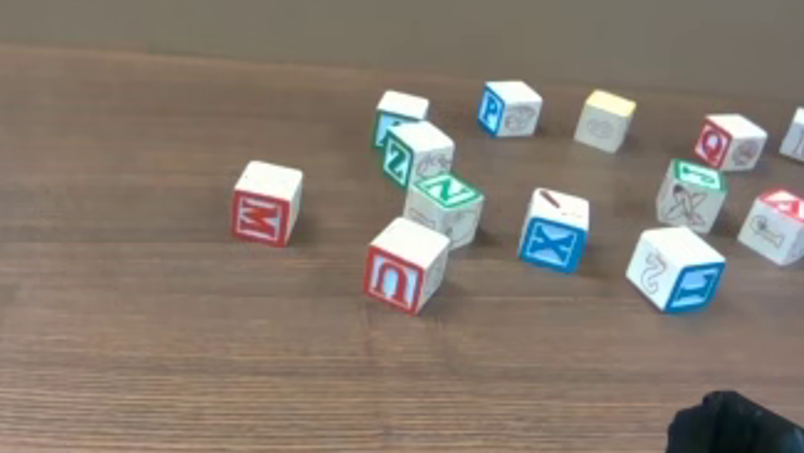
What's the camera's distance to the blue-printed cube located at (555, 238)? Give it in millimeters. roughly 421 mm
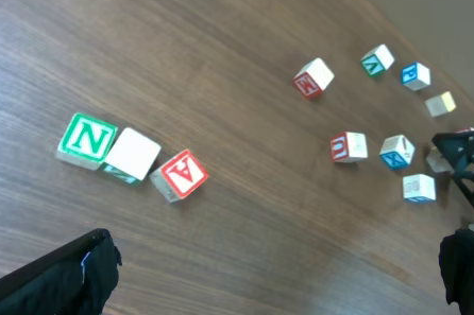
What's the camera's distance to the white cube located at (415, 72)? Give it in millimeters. roughly 524 mm
